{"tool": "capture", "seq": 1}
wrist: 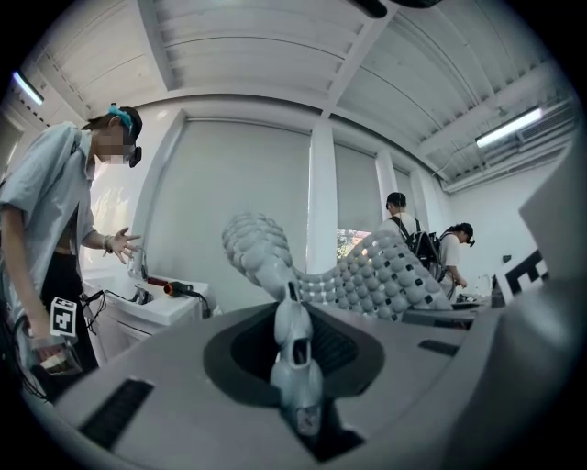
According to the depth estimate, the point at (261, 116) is 115cm from the camera.
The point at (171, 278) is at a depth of 88cm.
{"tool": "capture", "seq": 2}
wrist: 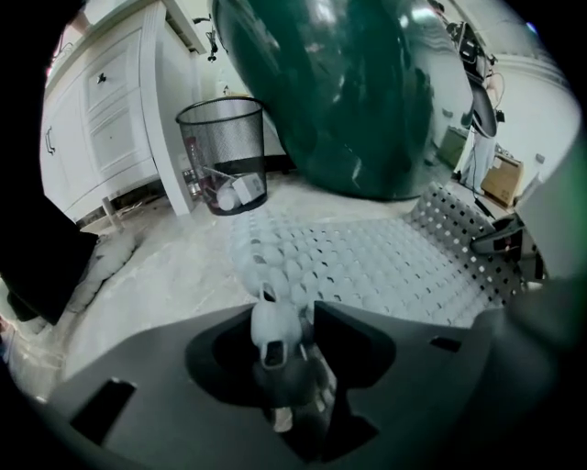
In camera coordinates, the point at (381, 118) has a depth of 23cm.
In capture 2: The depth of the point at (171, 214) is 40cm.
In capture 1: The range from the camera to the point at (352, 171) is 146cm.
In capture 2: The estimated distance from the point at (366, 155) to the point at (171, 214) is 65cm.
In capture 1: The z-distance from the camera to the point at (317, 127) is 128cm.
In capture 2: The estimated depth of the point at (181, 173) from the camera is 34cm.
